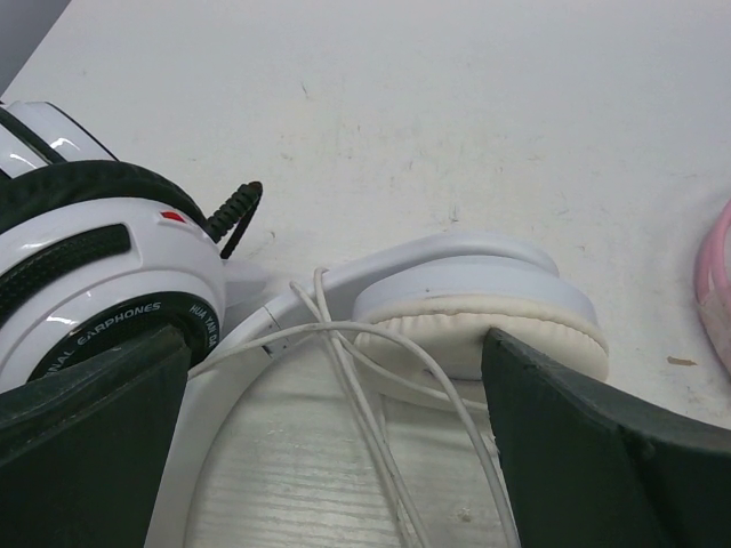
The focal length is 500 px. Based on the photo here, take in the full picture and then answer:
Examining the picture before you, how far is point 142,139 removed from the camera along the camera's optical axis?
0.955ft

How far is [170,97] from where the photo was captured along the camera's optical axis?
31.2 cm

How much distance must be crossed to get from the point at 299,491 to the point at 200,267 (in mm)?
97

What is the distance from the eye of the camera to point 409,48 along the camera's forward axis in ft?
1.14

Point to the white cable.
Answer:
(358,400)

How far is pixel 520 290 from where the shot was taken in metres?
0.15

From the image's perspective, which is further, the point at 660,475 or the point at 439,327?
the point at 439,327

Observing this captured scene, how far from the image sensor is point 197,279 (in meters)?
0.15

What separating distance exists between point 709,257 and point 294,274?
0.20 meters

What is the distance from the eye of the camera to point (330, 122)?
304 mm

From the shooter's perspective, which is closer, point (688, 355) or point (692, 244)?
point (688, 355)

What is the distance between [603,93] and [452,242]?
0.23m

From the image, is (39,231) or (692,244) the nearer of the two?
(39,231)

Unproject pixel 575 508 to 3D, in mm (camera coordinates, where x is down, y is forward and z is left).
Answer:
(40, 85, -36)

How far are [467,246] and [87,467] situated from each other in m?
0.12

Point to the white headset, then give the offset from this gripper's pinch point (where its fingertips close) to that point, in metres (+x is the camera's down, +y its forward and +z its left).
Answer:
(471,299), offset (-0.011, -0.004, -0.041)

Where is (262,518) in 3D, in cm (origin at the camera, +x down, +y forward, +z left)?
(9.3, 18.4, 3.9)

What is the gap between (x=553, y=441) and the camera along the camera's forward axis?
0.09m

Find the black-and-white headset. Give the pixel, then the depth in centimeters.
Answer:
[58,284], 12.7 centimeters

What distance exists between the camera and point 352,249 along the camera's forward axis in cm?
25.4
